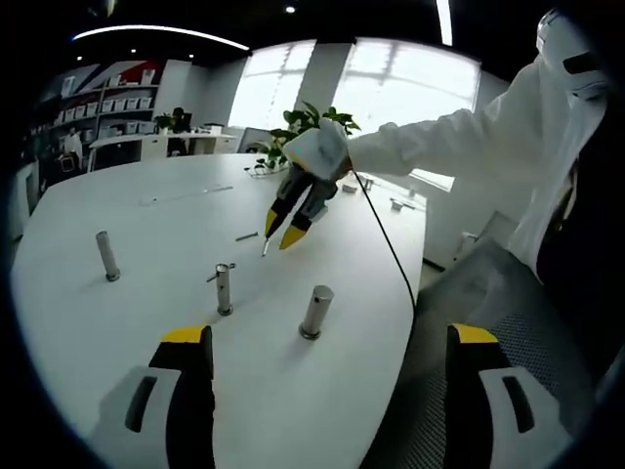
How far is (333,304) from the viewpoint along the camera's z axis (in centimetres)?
27.2

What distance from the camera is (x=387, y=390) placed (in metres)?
0.168

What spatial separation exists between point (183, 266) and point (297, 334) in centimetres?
18.7

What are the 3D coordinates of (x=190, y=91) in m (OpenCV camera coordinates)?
(-3.362, -3.654, 3.318)

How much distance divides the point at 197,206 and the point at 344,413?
0.475 m

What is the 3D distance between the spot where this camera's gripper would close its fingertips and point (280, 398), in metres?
0.097

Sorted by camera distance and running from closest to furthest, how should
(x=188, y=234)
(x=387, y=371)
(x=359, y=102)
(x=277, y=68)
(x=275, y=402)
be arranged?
1. (x=275, y=402)
2. (x=387, y=371)
3. (x=188, y=234)
4. (x=359, y=102)
5. (x=277, y=68)

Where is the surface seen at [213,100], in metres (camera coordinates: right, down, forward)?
(-2.650, -3.249, 3.519)

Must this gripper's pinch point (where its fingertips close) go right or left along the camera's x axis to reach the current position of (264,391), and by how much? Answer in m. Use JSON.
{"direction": "left", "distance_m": 0.059}

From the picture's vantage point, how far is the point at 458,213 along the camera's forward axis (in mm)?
2040

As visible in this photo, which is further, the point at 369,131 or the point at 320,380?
the point at 369,131

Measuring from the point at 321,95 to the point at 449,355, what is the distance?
10.013 ft

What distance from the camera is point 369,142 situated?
0.280m

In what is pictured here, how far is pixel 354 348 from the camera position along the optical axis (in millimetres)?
213

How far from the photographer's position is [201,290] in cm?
21.9

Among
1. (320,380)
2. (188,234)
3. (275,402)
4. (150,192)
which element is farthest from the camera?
(150,192)

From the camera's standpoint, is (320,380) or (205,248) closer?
(320,380)

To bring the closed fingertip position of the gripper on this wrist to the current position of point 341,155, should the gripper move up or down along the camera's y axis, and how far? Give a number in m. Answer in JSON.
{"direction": "up", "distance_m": 0.164}

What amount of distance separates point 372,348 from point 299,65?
370.4 centimetres

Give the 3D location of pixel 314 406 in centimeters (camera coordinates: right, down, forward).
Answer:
(-1.0, 15.1, 14.0)

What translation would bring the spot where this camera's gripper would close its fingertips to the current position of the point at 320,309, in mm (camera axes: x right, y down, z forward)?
(-8, 9, 74)

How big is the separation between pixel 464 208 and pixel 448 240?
17.10 inches

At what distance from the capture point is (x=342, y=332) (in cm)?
23.1

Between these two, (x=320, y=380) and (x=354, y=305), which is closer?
(x=320, y=380)

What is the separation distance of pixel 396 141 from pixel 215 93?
5304 millimetres

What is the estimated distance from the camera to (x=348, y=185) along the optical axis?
3.014ft

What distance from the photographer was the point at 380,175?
237.6cm
